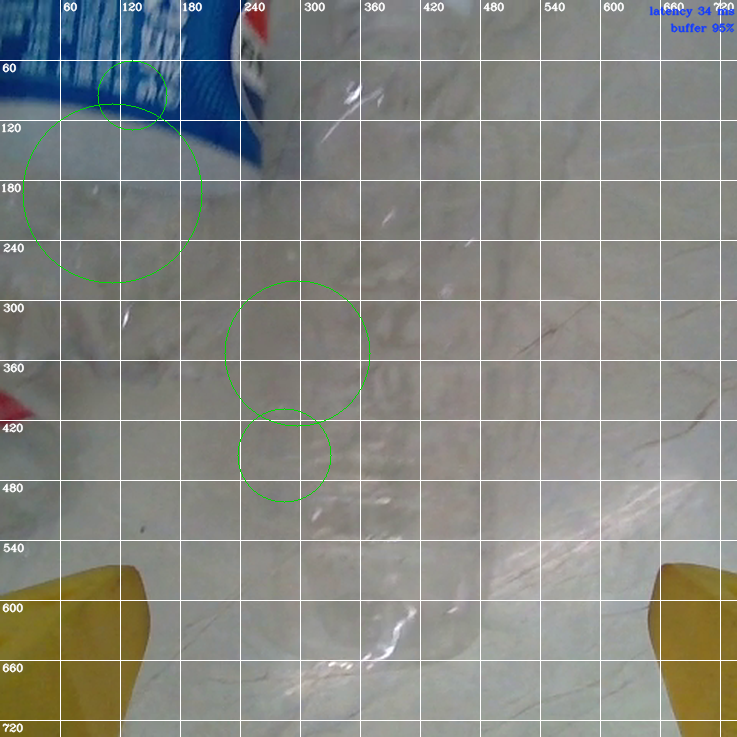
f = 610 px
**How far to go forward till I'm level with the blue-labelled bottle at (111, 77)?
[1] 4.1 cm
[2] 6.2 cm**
[1] 4.1 cm

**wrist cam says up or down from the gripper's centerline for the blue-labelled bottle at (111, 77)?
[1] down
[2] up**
[2] up

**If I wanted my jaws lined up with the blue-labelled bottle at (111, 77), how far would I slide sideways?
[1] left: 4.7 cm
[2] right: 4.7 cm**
[1] left: 4.7 cm

